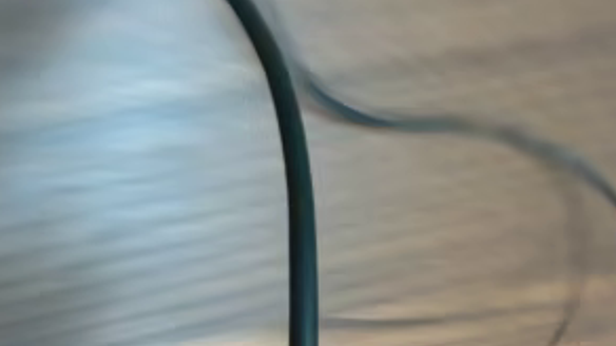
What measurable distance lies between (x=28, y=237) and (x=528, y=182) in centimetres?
18.7

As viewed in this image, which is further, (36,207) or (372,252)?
(372,252)

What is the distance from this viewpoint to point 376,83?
9.66 inches

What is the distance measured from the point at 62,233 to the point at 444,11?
15.6cm

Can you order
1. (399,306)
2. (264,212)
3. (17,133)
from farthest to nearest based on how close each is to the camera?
(399,306) → (264,212) → (17,133)

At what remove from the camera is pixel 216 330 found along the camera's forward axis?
22.1 centimetres

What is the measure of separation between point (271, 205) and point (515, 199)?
10.5 cm

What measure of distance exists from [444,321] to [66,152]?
149 millimetres

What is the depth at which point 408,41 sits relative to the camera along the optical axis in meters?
0.251

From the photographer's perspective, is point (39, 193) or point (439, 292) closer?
point (39, 193)

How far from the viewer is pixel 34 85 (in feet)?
0.648

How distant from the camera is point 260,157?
8.94 inches

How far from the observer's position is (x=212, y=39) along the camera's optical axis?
0.721 ft

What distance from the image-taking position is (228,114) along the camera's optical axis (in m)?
0.222

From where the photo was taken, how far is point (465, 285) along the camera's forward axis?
0.263m

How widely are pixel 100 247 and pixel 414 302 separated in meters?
0.115

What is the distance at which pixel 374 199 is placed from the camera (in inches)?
9.66

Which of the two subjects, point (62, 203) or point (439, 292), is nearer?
point (62, 203)

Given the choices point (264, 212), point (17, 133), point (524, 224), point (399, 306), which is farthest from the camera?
point (524, 224)

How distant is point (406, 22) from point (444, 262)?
90 millimetres

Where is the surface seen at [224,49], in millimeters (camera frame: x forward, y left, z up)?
(221, 27, 40)

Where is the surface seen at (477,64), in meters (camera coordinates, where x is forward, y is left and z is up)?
(0.264, -0.065, 0.042)

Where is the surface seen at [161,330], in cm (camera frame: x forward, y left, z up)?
(21.4, 4.6, -4.9)
